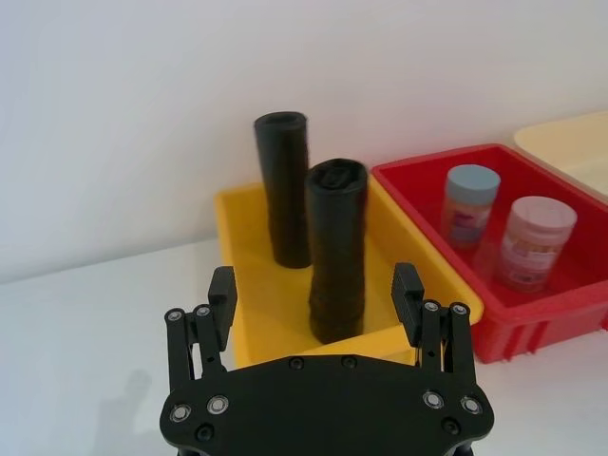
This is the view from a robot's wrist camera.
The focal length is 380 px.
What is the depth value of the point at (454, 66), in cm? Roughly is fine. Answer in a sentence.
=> It's 43 centimetres away.
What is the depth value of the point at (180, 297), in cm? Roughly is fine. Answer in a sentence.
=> It's 40 centimetres away.
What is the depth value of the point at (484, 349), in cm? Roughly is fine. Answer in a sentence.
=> It's 30 centimetres away.
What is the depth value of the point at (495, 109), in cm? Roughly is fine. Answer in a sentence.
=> It's 48 centimetres away.
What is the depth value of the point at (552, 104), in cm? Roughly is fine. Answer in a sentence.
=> It's 50 centimetres away.
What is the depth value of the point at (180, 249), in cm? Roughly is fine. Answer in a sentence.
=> It's 46 centimetres away.
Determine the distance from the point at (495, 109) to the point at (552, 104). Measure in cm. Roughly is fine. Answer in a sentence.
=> It comes to 9 centimetres.
